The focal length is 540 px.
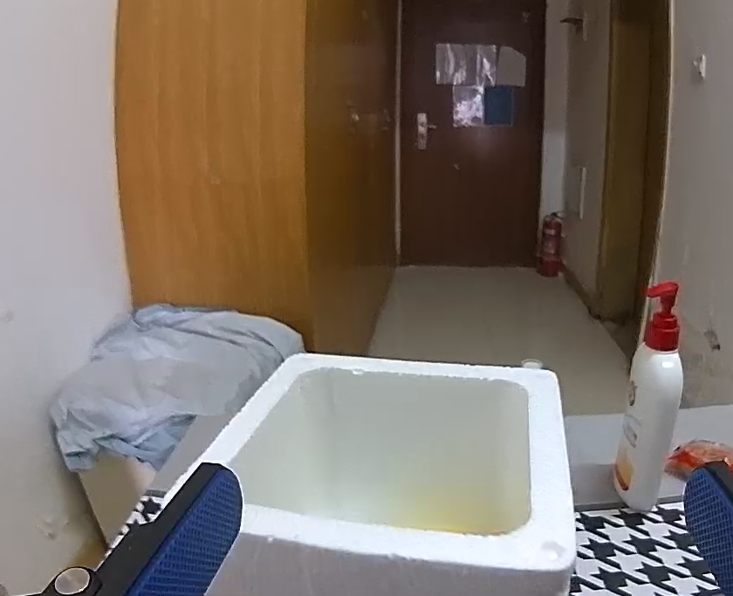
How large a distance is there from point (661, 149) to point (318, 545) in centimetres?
231.3

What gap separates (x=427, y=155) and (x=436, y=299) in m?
1.145

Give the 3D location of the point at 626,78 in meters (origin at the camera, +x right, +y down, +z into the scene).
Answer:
(1.303, -1.155, 2.376)

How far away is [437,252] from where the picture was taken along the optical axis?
3.932 meters

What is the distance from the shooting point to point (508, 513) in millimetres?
324

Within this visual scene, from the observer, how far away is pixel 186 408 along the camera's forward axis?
110.6cm

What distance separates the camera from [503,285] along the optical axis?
3.439m

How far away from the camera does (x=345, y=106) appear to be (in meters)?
1.854

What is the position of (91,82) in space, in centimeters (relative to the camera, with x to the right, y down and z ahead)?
(-77.4, -57.5, 124.8)

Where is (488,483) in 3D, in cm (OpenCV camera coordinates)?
(7.9, 12.5, 33.9)

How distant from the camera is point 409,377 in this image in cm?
33.7

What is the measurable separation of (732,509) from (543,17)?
398.5 cm

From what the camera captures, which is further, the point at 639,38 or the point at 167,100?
the point at 639,38

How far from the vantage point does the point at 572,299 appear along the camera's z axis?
313.1 cm

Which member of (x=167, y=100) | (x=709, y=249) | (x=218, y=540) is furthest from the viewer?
(x=709, y=249)

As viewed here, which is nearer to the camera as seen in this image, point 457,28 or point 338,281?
point 338,281

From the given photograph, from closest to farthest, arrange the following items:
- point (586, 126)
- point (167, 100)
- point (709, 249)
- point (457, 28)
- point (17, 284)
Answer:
point (17, 284) < point (167, 100) < point (709, 249) < point (586, 126) < point (457, 28)

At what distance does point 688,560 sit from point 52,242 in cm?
138.0

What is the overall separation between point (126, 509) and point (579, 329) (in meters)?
2.338

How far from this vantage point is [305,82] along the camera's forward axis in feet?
4.283

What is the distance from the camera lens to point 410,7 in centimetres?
342.9

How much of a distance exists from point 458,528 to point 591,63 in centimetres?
316.7

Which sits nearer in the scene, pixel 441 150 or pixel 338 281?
pixel 338 281
